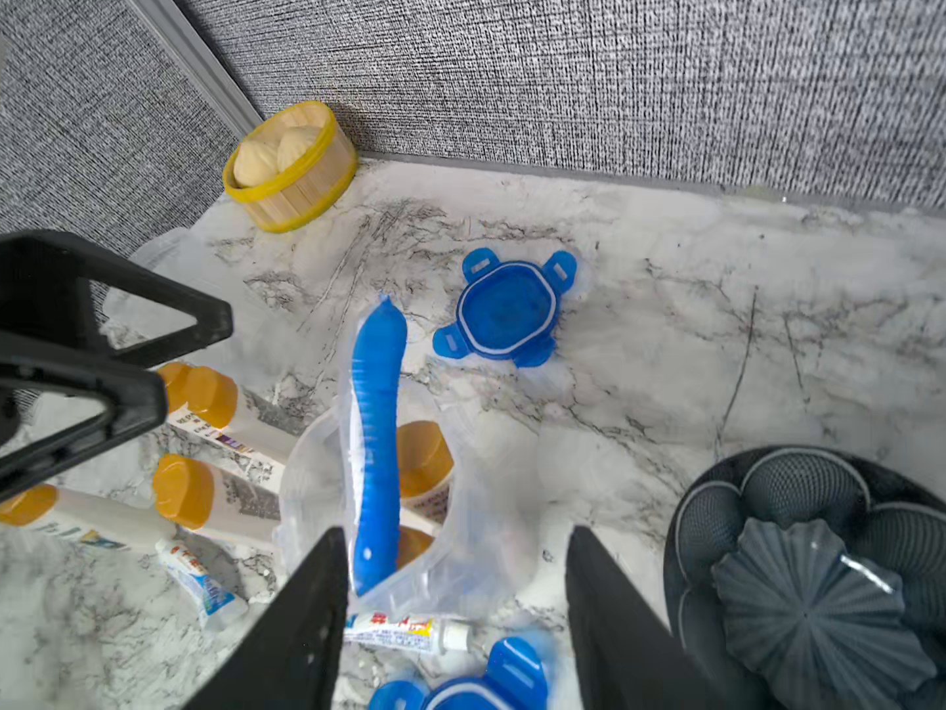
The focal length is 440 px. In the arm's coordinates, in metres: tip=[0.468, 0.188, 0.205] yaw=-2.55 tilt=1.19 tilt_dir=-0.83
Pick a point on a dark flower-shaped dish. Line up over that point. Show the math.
Dark flower-shaped dish: pixel (843, 596)
Going straight down, the gripper lands at: (586, 644)
Error right in the image: about 0.117 m
Error up in the image: about 0.013 m
Image right, in the arm's axes = (cos(yaw), sin(yaw)) = (cos(-2.55), sin(-2.55)) = (-0.830, -0.558)
Image up, in the arm's axes = (-sin(yaw), cos(yaw)) = (0.558, -0.830)
Move = error right * image right + error up * image up = 0.117 * (-0.830, -0.558) + 0.013 * (0.558, -0.830) = (-0.090, -0.076) m
Target = tip + move = (0.468, 0.188) + (-0.090, -0.076) = (0.378, 0.112) m
Distance to move = sqrt((-0.090)^2 + (-0.076)^2) = 0.118 m
Lined up to begin with (within 0.02 m)? 0.118 >= 0.02, so no
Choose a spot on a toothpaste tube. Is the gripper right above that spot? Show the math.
Toothpaste tube: pixel (222, 607)
Going straight down, the gripper lands at: (586, 644)
Error right in the image: about -0.247 m
Error up in the image: about 0.024 m
Image right, in the arm's axes = (cos(yaw), sin(yaw)) = (cos(-2.55), sin(-2.55)) = (-0.830, -0.558)
Image up, in the arm's axes = (-sin(yaw), cos(yaw)) = (0.558, -0.830)
Move = error right * image right + error up * image up = -0.247 * (-0.830, -0.558) + 0.024 * (0.558, -0.830) = (0.218, 0.118) m
Target = tip + move = (0.468, 0.188) + (0.218, 0.118) = (0.686, 0.306) m
Distance to move = sqrt(0.218^2 + 0.118^2) = 0.248 m
Lined up (within 0.02 m)? 0.248 >= 0.02, so no
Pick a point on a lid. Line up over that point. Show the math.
Lid: pixel (182, 484)
Going straight down, the gripper lands at: (586, 644)
Error right in the image: about -0.185 m
Error up in the image: about 0.059 m
Image right, in the arm's axes = (cos(yaw), sin(yaw)) = (cos(-2.55), sin(-2.55)) = (-0.830, -0.558)
Image up, in the arm's axes = (-sin(yaw), cos(yaw)) = (0.558, -0.830)
Move = error right * image right + error up * image up = -0.185 * (-0.830, -0.558) + 0.059 * (0.558, -0.830) = (0.186, 0.054) m
Target = tip + move = (0.468, 0.188) + (0.186, 0.054) = (0.654, 0.242) m
Distance to move = sqrt(0.186^2 + 0.054^2) = 0.194 m
Lined up to begin with (within 0.02 m)? 0.194 >= 0.02, so no
